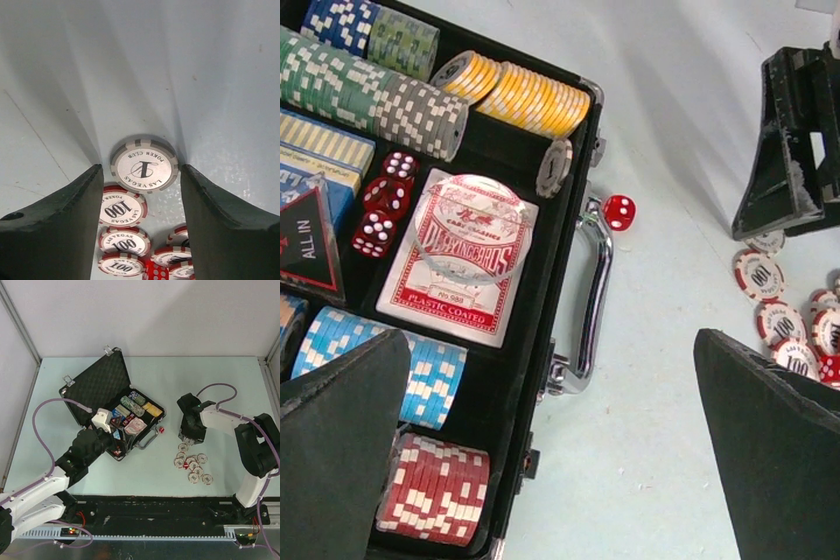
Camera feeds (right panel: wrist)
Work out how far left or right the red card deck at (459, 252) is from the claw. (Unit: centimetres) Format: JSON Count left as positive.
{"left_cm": 4.7}
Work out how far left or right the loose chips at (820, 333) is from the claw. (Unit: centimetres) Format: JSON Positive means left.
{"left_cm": -18.9}
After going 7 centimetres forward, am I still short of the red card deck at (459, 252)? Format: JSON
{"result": true}
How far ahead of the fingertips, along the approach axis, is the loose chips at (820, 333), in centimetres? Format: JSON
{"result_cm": 11.1}
